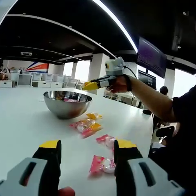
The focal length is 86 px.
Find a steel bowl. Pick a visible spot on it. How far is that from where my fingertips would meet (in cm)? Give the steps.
Where the fingertips would meet: pixel (86, 132), depth ≈ 12.4 cm
Steel bowl: pixel (67, 104), depth ≈ 25.6 cm
Forward = object depth − fingertip depth = 25.6 − 12.4 = 13.2 cm
Right of the fingertips ≈ -5.9 cm
Down from the fingertips ≈ -3.5 cm
Distance = √(forward² + right² + down²) = √(13.2² + (-5.9)² + (-3.5)²) = 14.9 cm
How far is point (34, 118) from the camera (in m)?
0.28
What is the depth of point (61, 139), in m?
0.21
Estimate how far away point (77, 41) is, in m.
3.30
